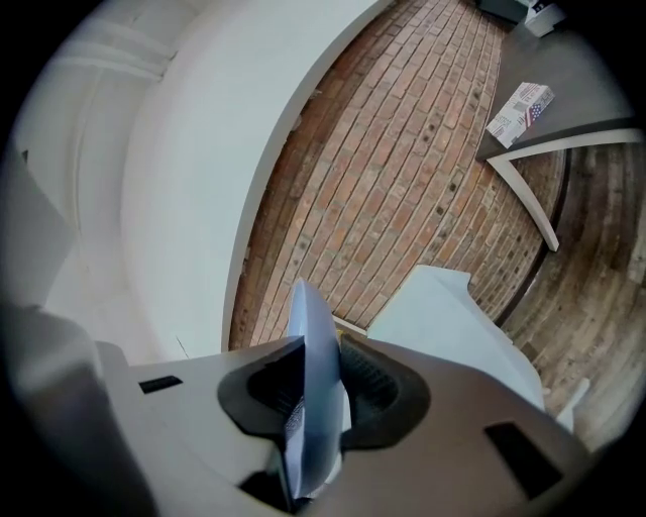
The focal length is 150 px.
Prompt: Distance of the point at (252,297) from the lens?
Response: 779 millimeters

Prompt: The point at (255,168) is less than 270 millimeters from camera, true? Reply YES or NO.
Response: NO

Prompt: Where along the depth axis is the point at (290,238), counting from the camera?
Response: 634 millimeters

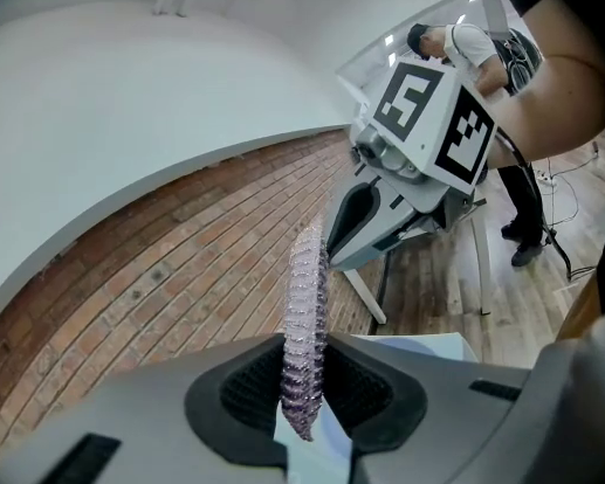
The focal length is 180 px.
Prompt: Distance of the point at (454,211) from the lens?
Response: 123 millimeters

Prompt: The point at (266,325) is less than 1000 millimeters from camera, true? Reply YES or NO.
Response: YES

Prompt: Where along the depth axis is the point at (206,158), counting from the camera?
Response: 559 millimeters

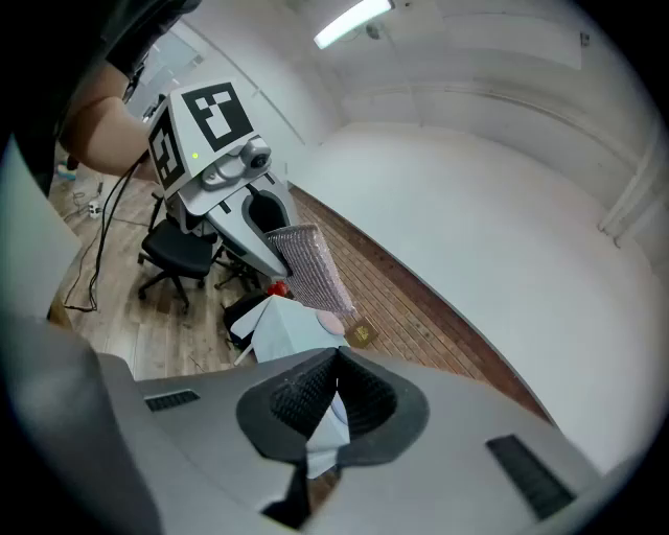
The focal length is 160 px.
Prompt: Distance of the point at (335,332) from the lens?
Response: 1007 millimeters

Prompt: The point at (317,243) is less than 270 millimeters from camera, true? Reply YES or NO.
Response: YES

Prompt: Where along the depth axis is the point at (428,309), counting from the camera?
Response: 951 millimeters

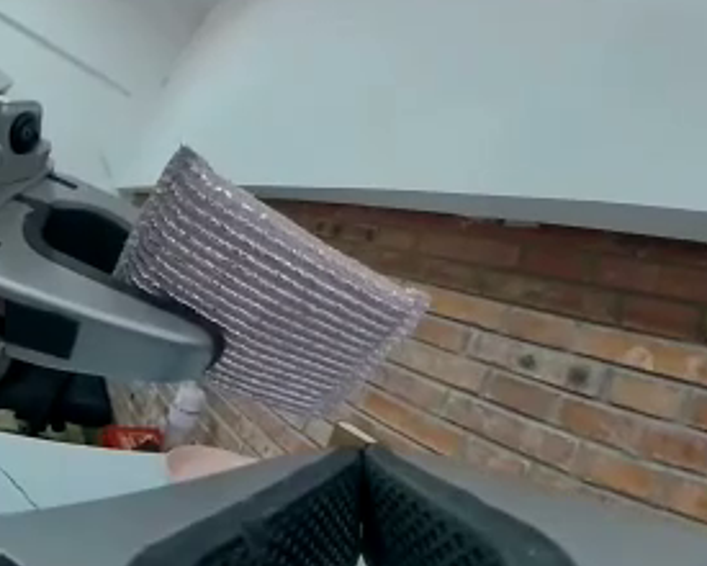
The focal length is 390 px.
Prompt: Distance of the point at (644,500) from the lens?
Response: 422 millimeters

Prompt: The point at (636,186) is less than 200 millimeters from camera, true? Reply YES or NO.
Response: NO

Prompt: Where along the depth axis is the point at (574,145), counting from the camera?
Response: 506 millimeters

